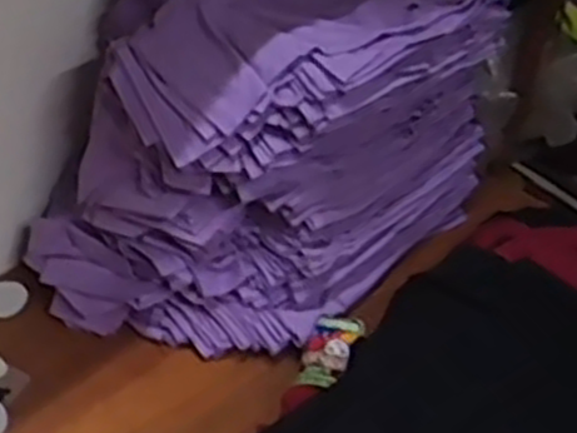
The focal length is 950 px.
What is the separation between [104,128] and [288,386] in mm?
365

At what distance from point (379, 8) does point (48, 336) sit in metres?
0.550

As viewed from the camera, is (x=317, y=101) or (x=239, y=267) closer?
(x=317, y=101)

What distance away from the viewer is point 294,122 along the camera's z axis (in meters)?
0.966

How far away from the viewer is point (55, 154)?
3.942ft

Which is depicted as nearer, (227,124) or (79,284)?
(227,124)

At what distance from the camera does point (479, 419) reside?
3.301 ft

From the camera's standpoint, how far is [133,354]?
114.8 cm

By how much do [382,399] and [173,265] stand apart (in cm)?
28.3

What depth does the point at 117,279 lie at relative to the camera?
1120 millimetres

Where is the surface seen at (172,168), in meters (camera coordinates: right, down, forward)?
(-0.123, -0.051, 0.999)

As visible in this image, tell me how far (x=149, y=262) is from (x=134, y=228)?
0.049 m

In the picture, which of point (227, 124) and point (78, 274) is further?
point (78, 274)

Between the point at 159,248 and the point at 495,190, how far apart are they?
60.1 centimetres

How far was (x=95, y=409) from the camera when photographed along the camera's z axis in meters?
1.079

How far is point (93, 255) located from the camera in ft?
3.681

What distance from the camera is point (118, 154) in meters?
1.052

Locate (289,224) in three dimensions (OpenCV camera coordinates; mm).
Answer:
(1, 9, 1076)

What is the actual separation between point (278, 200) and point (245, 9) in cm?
21.1

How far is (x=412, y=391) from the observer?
100.6cm

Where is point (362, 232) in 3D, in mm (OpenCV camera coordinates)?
(90, 19, 1207)
